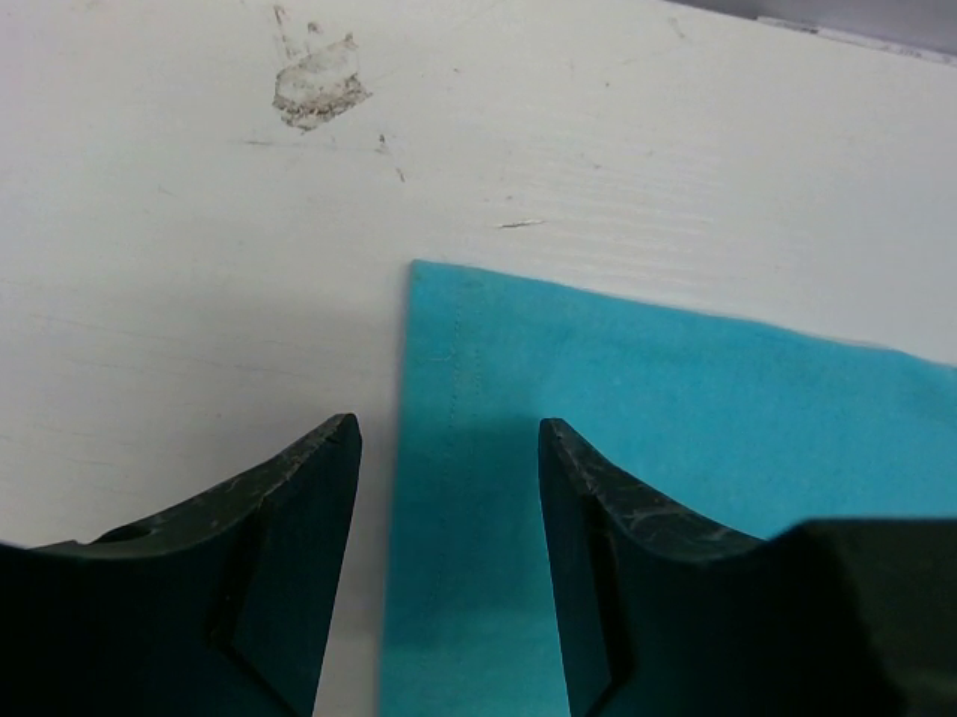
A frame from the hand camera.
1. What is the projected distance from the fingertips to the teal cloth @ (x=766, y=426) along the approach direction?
0.5 in.
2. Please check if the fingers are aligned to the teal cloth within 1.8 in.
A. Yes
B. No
B.
